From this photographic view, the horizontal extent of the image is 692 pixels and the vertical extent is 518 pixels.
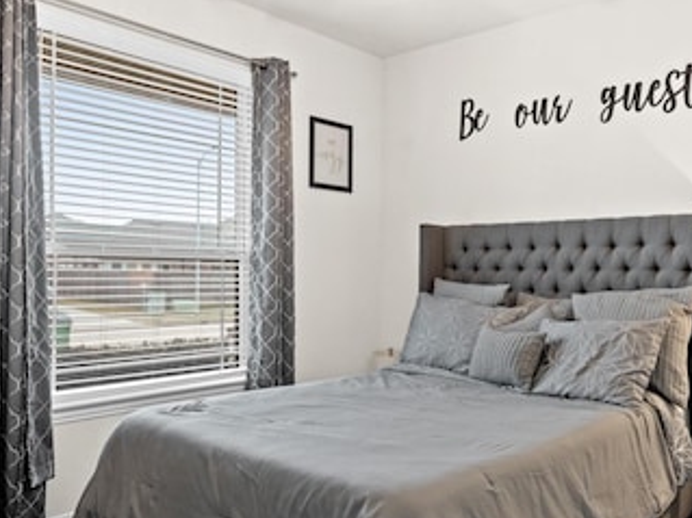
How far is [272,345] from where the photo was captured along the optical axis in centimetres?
400

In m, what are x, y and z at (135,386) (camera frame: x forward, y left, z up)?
(3.73, 1.05, -0.67)

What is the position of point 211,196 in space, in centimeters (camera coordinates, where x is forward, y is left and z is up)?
(412, 74, 36)

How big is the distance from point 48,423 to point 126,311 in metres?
0.73

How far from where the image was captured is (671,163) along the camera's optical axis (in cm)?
329

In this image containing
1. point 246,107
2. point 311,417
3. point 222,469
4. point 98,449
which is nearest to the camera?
point 222,469

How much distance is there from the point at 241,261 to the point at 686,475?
2749 millimetres

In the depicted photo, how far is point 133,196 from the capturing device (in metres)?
3.82

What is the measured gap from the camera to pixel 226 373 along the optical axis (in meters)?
4.09

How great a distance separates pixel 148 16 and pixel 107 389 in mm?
1916

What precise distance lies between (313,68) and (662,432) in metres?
3.10

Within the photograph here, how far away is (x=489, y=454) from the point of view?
76.5 inches

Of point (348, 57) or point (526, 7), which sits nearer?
point (526, 7)

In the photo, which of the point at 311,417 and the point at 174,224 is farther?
the point at 174,224

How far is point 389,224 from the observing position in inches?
190

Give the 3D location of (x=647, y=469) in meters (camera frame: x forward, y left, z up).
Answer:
(2.43, -1.18, -0.83)

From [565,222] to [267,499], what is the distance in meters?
2.41

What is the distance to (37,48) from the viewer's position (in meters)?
3.32

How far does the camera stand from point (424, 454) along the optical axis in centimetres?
198

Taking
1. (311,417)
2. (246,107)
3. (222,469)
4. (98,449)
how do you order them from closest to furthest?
(222,469) < (311,417) < (98,449) < (246,107)

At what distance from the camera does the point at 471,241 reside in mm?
4181

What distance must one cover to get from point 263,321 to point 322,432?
5.78 ft

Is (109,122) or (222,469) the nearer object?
(222,469)
